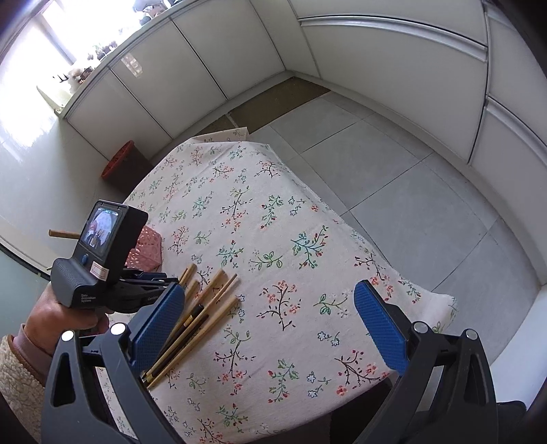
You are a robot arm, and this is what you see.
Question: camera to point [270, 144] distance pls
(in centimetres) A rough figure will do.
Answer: Around 81 centimetres.

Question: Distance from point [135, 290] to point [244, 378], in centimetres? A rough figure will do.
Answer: Around 15 centimetres.

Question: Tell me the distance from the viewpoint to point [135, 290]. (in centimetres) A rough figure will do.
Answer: Around 17 centimetres.

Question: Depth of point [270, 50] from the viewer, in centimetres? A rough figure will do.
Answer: Around 90 centimetres.

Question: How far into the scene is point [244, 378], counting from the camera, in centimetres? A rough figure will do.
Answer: Around 19 centimetres.

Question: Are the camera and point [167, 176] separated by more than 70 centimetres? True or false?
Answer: False.

